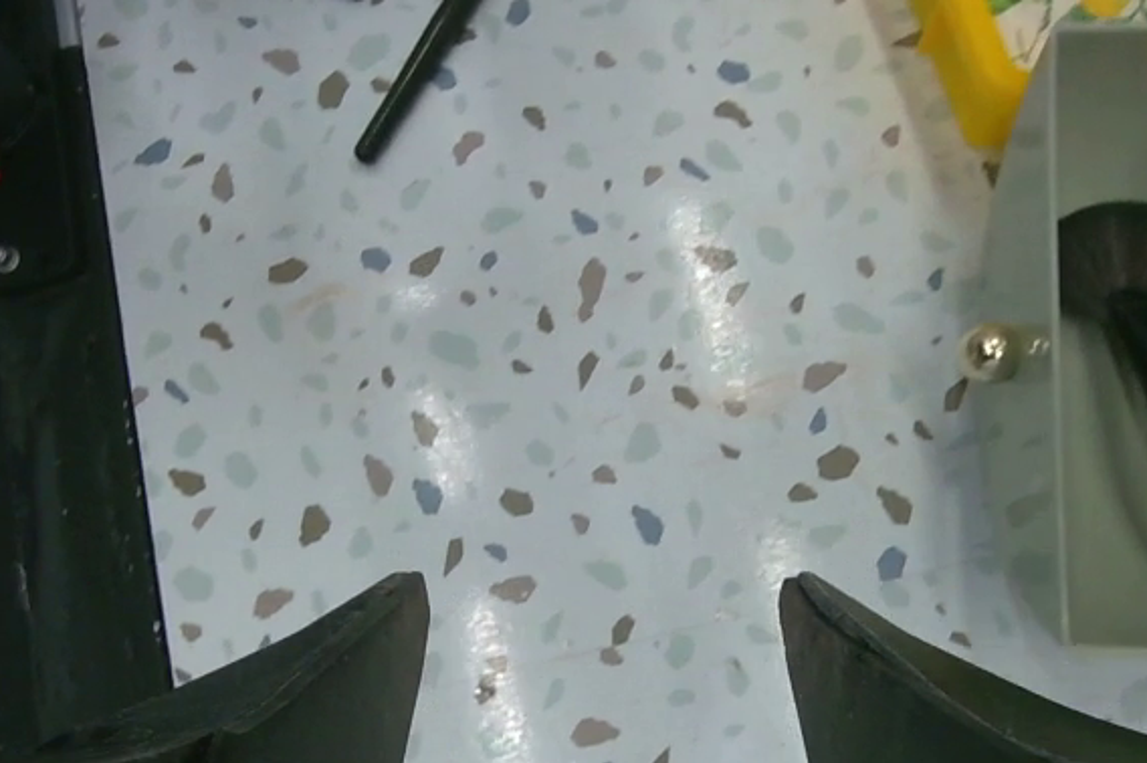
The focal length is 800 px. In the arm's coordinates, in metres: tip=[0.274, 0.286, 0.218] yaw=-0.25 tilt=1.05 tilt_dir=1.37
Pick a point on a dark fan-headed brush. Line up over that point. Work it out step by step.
Dark fan-headed brush: pixel (1131, 257)
Where the gripper would land: (650, 615)
Offset right in the picture ≈ 0.194 m
Offset up in the picture ≈ 0.137 m
Picture right, in the arm's axes = (cos(yaw), sin(yaw)) = (cos(-0.25), sin(-0.25)) = (0.969, -0.247)
Picture up, in the arm's axes = (-sin(yaw), cos(yaw)) = (0.247, 0.969)
Move = offset right * picture right + offset up * picture up = 0.194 * (0.969, -0.247) + 0.137 * (0.247, 0.969) = (0.222, 0.085) m
New position = tip + move = (0.274, 0.286) + (0.222, 0.085) = (0.496, 0.371) m
Distance to move = sqrt(0.222^2 + 0.085^2) = 0.238 m
Lined up before moving (within 0.02 m)? 0.238 >= 0.02, so no
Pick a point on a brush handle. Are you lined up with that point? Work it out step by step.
Brush handle: pixel (1137, 328)
Where the gripper would land: (650, 615)
Offset right in the picture ≈ 0.189 m
Offset up in the picture ≈ 0.105 m
Picture right, in the arm's axes = (cos(yaw), sin(yaw)) = (cos(-0.25), sin(-0.25)) = (0.969, -0.247)
Picture up, in the arm's axes = (-sin(yaw), cos(yaw)) = (0.247, 0.969)
Move = offset right * picture right + offset up * picture up = 0.189 * (0.969, -0.247) + 0.105 * (0.247, 0.969) = (0.209, 0.055) m
New position = tip + move = (0.274, 0.286) + (0.209, 0.055) = (0.483, 0.341) m
Distance to move = sqrt(0.209^2 + 0.055^2) = 0.216 m
Lined up (within 0.02 m)? 0.216 >= 0.02, so no
